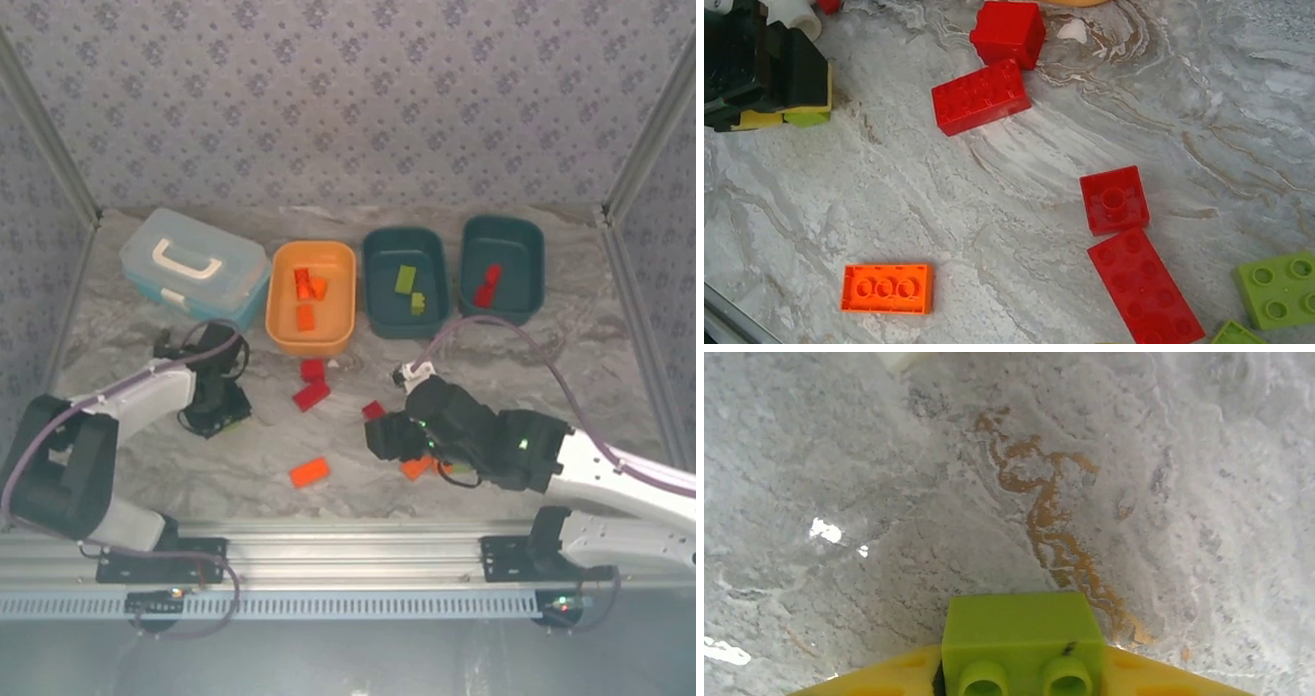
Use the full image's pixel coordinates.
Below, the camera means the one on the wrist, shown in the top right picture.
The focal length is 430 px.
How about the red square brick at (1115,200), does it exceed 2 cm across? Reply YES or NO.
Answer: YES
How about the orange rectangular brick at (889,288), does it exceed 5.9 cm across? Reply YES or NO.
Answer: NO
How about the red block at (1007,33), does it exceed 10 cm across? Reply YES or NO.
Answer: NO
Give the depth of the red oblong brick at (1145,288) relative to the camera. I need it in cm. Reply in plain English.
Answer: From the viewpoint of this photo, the red oblong brick at (1145,288) is 22.1 cm away.
The red square brick at (1115,200) or the orange rectangular brick at (889,288): which one is nearer the camera? Reply in plain English.
Answer: Checking the red square brick at (1115,200) against the orange rectangular brick at (889,288), the one with less depth is the red square brick.
If you stretched a string from the orange rectangular brick at (889,288) straight to the red oblong brick at (1145,288), how long would it be? I need it in cm. Reply in plain English.
Answer: The 3D distance between the orange rectangular brick at (889,288) and the red oblong brick at (1145,288) comes to 15.9 cm.
